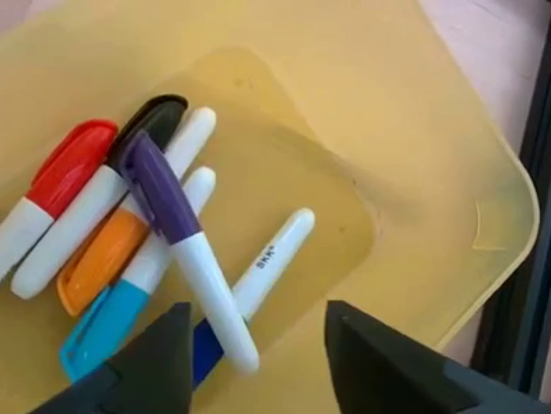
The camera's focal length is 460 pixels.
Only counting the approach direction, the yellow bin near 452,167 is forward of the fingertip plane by 12.2 centimeters.
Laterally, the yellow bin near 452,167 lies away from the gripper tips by 9.7 centimeters to the right.
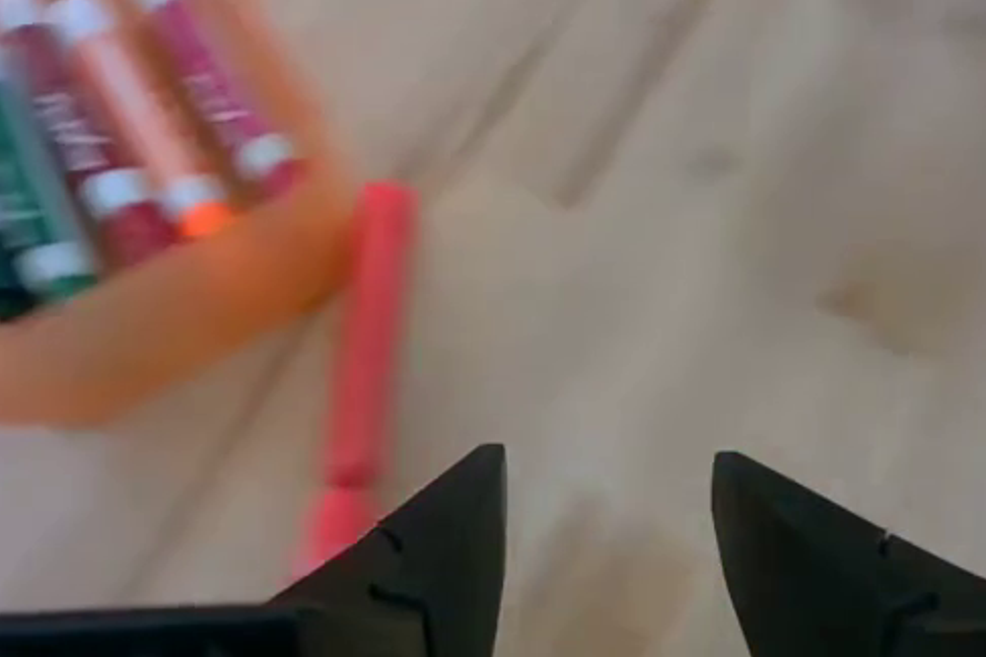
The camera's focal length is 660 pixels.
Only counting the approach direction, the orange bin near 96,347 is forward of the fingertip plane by 5.8 centimeters.
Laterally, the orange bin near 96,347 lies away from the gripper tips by 12.6 centimeters to the left.
